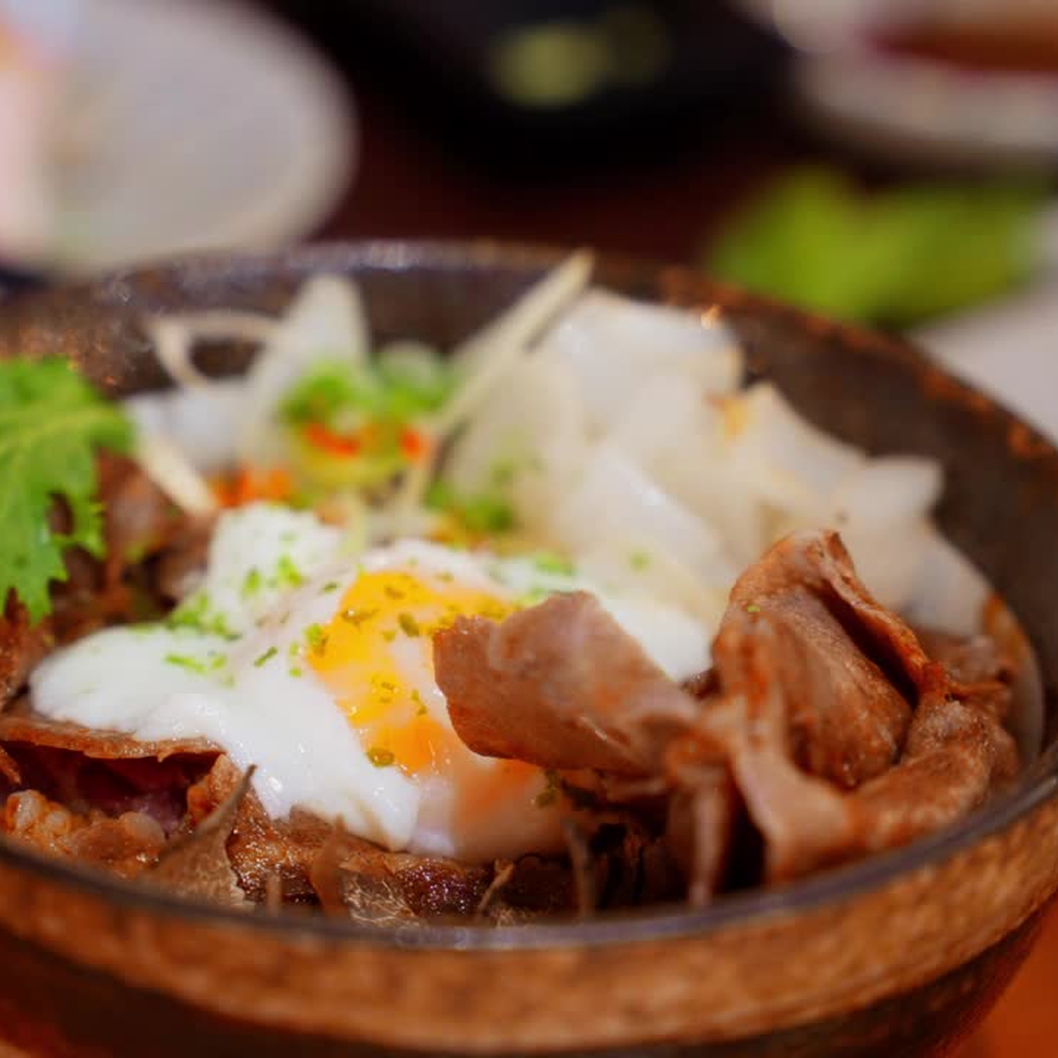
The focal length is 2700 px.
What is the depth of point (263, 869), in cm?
29.1
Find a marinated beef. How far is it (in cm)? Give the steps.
Location: (761, 720)
Endpoints: (440, 685), (1010, 742)
Size in pixels = √((1010 - 440)² + (742 - 685)²) = 573 px
Physical size ≈ 5.9 cm
Depth = focal length · physical size / size in pixels = 2700 · 5.9 / 573 = 27.8 cm
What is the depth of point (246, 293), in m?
0.363
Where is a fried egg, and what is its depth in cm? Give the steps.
Location: (343, 681)
Endpoints: (49, 657), (698, 669)
Size in pixels = √((698 - 49)² + (669 - 657)²) = 649 px
Physical size ≈ 7.6 cm
Depth = focal length · physical size / size in pixels = 2700 · 7.6 / 649 = 31.6 cm
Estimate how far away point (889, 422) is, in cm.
35.0
